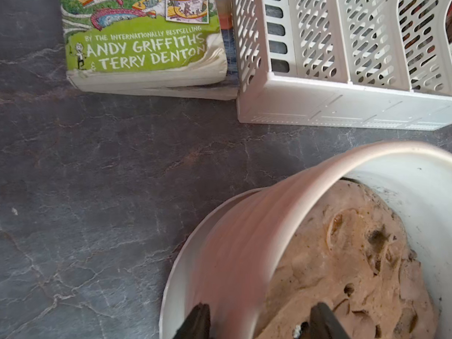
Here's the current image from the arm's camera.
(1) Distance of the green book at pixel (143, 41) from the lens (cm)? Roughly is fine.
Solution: 22
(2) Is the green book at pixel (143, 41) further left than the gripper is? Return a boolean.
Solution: true
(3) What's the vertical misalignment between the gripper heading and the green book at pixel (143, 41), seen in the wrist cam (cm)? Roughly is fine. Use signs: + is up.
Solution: +9
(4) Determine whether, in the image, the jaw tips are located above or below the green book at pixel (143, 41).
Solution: below
